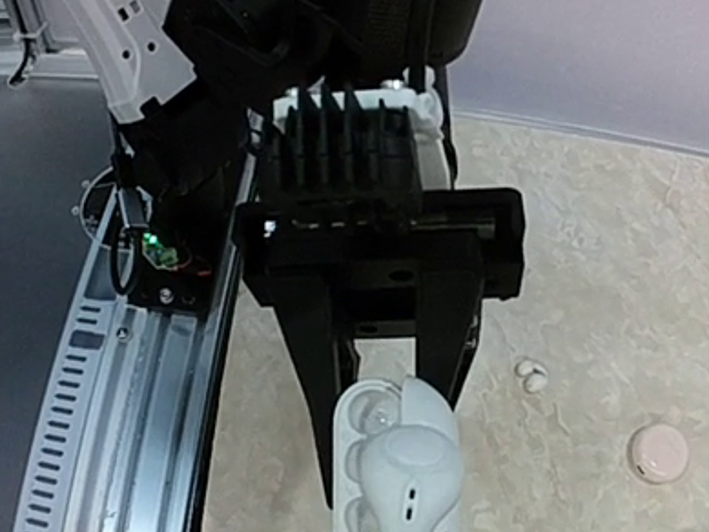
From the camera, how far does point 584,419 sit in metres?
0.463

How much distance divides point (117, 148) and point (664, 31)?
53.2 cm

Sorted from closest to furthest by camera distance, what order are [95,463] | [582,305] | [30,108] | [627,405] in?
[95,463] → [627,405] → [582,305] → [30,108]

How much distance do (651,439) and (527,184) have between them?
26.8 cm

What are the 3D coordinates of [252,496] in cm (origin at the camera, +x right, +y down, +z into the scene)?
(-7.3, 16.4, 41.9)

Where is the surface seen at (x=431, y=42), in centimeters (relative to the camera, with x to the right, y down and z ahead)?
(2.8, -8.3, 22.0)

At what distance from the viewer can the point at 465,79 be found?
0.646 metres

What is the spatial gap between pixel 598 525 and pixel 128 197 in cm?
43.1

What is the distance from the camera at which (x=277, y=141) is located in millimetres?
132

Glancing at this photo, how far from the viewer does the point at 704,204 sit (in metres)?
0.590

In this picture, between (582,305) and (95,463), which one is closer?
(95,463)

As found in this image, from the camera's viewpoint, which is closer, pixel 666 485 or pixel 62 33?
pixel 666 485

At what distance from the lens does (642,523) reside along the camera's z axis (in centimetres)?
42.0

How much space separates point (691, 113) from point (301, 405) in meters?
0.553

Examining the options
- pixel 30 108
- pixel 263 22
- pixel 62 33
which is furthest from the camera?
pixel 62 33

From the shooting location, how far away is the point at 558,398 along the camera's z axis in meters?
0.473

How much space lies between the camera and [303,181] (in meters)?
0.133

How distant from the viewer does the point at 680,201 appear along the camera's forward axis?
589 millimetres

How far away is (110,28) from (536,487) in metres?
0.442

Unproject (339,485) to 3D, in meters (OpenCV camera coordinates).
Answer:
(-0.005, 0.065, 0.176)

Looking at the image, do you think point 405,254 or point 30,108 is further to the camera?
point 30,108

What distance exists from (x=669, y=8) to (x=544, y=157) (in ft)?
0.674

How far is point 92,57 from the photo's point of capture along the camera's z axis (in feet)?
1.251
